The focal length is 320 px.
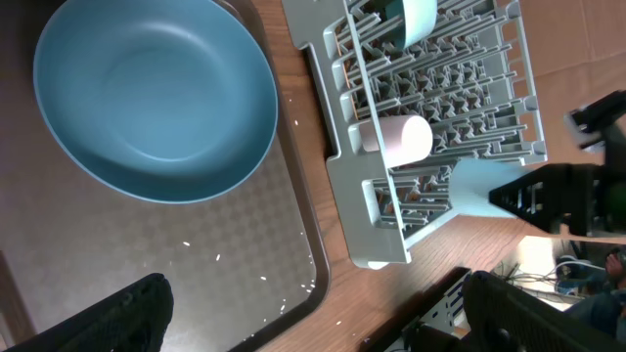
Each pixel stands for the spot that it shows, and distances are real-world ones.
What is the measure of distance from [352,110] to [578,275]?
3.312 m

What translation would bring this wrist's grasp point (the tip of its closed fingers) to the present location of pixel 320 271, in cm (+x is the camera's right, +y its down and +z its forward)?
(0.8, 9.2, 32.6)

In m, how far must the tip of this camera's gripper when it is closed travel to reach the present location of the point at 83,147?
0.270

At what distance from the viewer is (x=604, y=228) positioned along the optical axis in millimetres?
280

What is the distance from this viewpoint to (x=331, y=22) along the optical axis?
1.203 ft

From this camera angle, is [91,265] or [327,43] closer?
[91,265]

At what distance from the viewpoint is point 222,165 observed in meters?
0.336

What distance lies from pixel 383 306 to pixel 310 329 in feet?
0.462

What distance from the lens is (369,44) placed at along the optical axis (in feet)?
1.570

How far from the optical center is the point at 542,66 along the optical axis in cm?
72.2

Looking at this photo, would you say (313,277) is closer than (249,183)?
No

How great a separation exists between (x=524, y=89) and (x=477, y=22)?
0.201 metres

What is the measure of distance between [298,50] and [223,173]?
0.209 m

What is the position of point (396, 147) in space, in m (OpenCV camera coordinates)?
(0.100, -0.036, 0.392)

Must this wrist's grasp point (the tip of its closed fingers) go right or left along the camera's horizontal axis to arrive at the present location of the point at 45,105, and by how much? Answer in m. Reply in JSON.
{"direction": "left", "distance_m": 0.205}

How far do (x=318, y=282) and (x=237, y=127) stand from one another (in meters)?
0.225

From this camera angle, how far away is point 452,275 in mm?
612

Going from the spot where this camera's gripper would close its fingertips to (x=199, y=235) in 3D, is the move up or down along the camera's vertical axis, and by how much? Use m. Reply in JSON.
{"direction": "down", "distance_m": 0.029}

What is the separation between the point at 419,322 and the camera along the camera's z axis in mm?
503

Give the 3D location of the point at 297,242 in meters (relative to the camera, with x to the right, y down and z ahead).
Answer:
(-0.022, 0.085, 0.407)

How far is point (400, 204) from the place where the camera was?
0.501m

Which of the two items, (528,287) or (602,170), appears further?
(528,287)

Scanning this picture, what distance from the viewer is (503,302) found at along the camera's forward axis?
7.7cm

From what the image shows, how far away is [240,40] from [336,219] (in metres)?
0.261

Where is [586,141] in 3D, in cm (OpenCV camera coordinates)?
(25.9, -3.4, 30.0)

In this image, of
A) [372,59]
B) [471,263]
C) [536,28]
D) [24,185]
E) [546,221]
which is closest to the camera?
[24,185]

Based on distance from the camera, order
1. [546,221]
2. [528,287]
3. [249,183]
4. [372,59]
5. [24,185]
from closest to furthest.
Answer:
[24,185]
[546,221]
[249,183]
[372,59]
[528,287]
